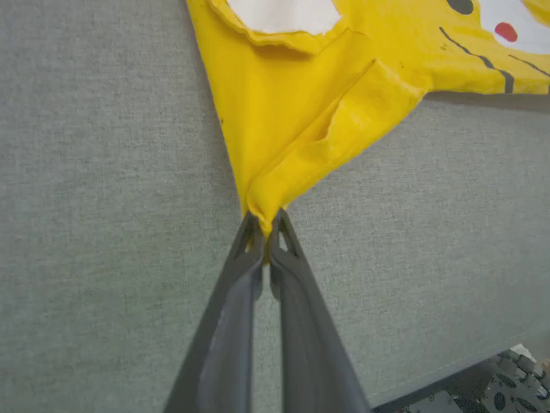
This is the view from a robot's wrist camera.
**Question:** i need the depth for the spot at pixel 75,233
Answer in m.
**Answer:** About 0.115m.

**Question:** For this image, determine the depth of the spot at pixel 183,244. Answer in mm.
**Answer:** About 129mm.

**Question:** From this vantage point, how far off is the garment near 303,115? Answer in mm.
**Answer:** About 148mm.

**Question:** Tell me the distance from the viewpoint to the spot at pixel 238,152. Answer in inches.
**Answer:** About 5.3in.

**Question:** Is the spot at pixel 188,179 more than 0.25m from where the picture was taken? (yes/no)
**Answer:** No.

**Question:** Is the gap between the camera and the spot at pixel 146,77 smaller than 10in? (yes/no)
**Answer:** Yes.

